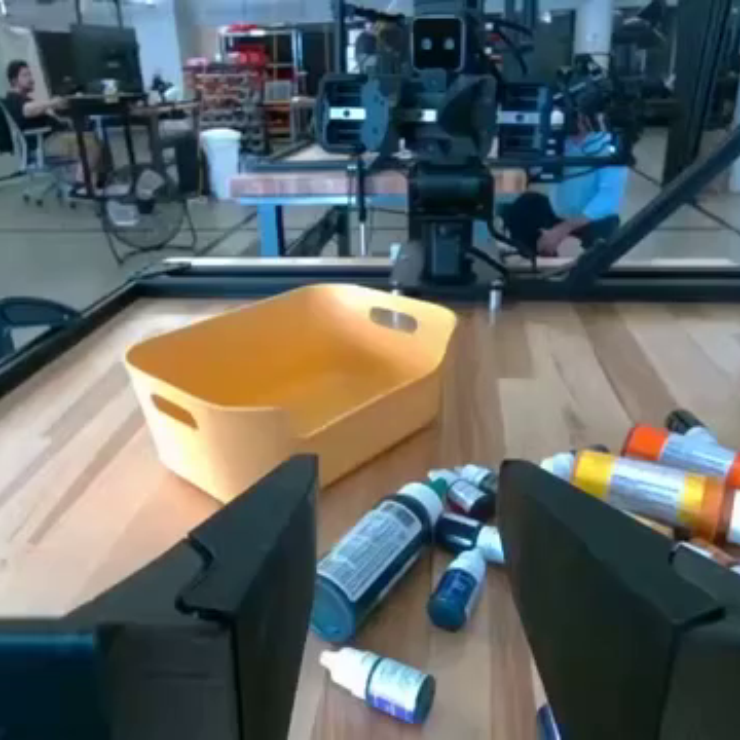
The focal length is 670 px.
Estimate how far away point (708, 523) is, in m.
0.349
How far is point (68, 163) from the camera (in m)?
4.259
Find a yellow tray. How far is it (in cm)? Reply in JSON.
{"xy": [303, 373], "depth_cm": 57.3}
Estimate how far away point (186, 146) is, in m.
4.263
